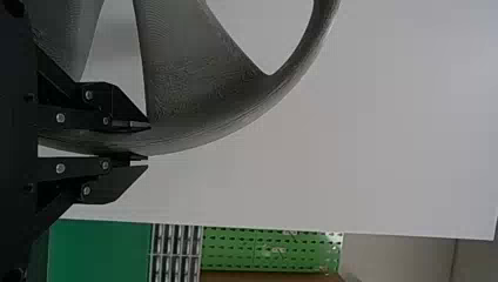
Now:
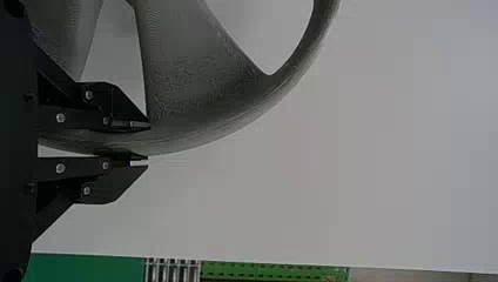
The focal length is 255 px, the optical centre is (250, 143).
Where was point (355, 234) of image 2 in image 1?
[329, 205]
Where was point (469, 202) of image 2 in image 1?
[418, 180]
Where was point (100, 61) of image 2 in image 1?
[131, 72]
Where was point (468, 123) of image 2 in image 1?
[415, 118]
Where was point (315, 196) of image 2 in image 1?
[297, 176]
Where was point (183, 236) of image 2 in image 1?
[195, 207]
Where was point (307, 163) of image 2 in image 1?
[290, 150]
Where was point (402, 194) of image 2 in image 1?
[365, 174]
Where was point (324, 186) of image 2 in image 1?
[304, 167]
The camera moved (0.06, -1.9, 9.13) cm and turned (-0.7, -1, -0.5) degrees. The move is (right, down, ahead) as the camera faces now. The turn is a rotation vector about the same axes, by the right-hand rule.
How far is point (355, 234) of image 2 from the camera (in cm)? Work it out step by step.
Same point in image 1: (329, 205)
Lens distortion: small
Corrected for the turn = (329, 205) rotated by (0.7, 1, 0.5) degrees = (333, 203)
Parallax in y = 203 - 234 = -31 px
Pixels from centre = 203 - 143 = 60 px
Depth = (focal length * move down - pixels from centre * move ahead) / parallax = (255 * (-1.9) - 60 * 9.13) / (-31) = (-484.5 - 547.8) / (-31) = -1032.3 / (-31) = 33.3 cm
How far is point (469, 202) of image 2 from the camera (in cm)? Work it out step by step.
Same point in image 1: (418, 180)
Lens distortion: small
Corrected for the turn = (418, 180) rotated by (0.7, 1, 0.5) degrees = (424, 179)
Parallax in x = 424 - 469 = -45 px
Pixels from centre = 424 - 250 = 174 px
Depth = (focal length * move right - pixels from centre * move ahead) / parallax = (255 * 0.06 - 174 * 9.13) / (-45) = (15.3 - 1588.62) / (-45) = -1573.32 / (-45) = 35.0 cm
